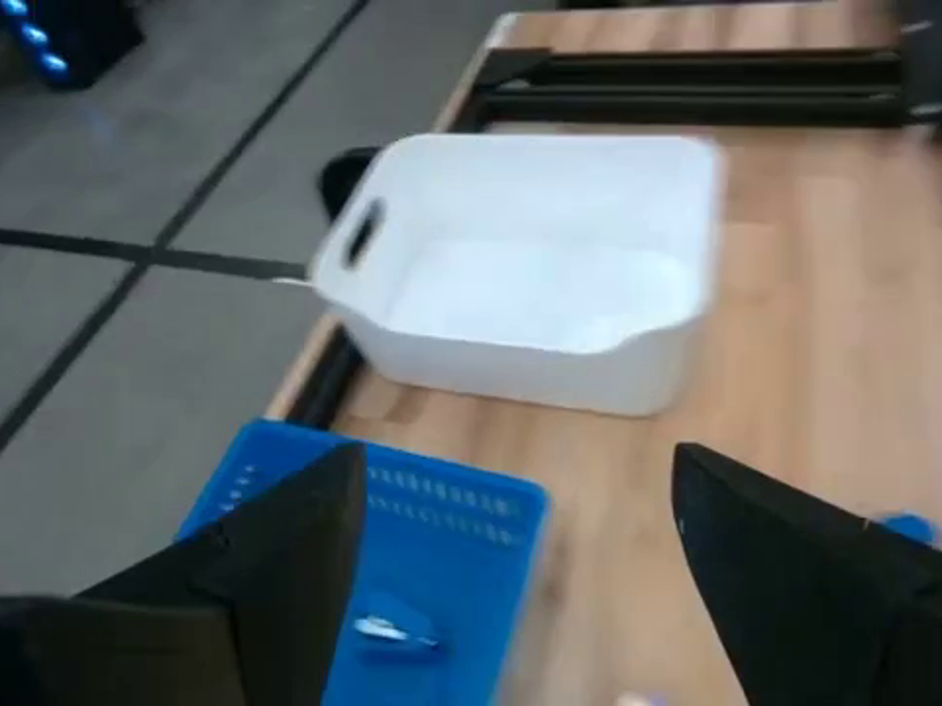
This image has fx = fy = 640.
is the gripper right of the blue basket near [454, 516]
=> yes
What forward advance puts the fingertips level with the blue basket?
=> The blue basket: 15.4 centimetres.
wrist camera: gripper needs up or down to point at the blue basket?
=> Down, in the camera frame.
